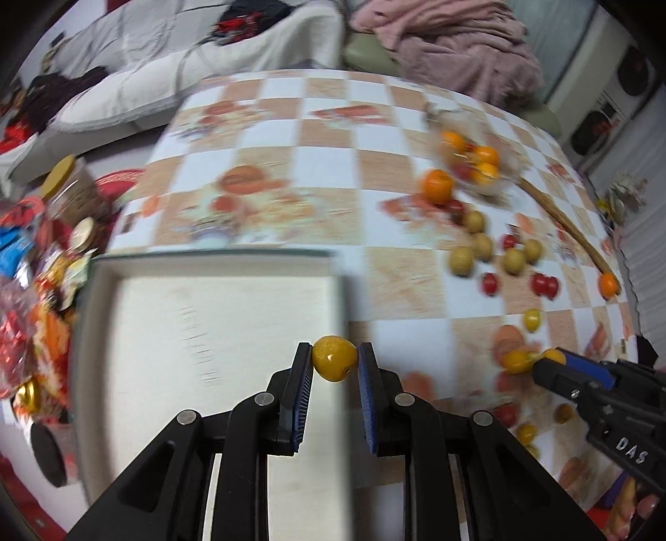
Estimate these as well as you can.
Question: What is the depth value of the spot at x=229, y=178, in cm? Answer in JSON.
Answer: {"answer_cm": 22.8}

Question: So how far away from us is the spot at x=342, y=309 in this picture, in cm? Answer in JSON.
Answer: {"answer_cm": 18.5}

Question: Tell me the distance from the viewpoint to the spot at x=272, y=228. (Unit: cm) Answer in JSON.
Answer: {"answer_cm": 21.1}

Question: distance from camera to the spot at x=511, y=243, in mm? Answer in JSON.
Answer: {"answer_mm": 214}

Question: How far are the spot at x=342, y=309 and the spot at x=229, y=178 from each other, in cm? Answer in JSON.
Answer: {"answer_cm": 17.3}

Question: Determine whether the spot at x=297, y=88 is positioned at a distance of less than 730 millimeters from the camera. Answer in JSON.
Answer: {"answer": true}

